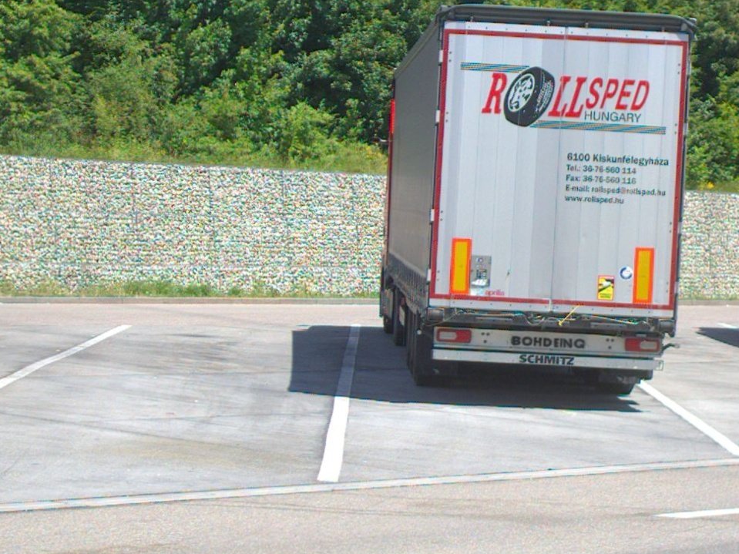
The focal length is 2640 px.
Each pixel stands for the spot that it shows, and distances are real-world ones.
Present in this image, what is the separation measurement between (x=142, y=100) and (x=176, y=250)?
400cm

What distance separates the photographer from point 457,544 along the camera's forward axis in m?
14.7

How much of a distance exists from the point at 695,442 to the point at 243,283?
30.0 m

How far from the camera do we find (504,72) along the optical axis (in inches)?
1045

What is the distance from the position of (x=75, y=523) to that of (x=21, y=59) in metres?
37.4

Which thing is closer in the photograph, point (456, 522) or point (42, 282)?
point (456, 522)

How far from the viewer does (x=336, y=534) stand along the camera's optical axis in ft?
49.3

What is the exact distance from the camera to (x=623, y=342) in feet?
88.3

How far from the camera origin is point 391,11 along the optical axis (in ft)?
196

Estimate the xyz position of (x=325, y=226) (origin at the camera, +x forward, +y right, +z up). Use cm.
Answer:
(5487, -91, 104)

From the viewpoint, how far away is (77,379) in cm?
2790

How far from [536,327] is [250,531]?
14.7m

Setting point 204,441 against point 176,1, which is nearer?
point 204,441

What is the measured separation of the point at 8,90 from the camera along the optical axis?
52107mm

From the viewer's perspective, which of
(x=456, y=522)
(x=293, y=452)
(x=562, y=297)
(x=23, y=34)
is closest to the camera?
(x=456, y=522)

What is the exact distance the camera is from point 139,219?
5143 cm

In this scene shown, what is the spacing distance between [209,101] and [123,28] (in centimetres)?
245

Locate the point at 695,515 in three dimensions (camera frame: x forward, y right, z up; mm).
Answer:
(16528, 2047, -1490)

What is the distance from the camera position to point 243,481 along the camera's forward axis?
18.7 m

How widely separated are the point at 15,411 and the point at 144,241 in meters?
27.7

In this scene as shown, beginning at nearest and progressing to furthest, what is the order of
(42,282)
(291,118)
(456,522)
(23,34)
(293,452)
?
(456,522) → (293,452) → (42,282) → (23,34) → (291,118)

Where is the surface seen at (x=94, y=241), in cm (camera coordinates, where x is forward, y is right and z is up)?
(5060, -527, 68)

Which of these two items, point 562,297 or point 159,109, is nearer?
point 562,297
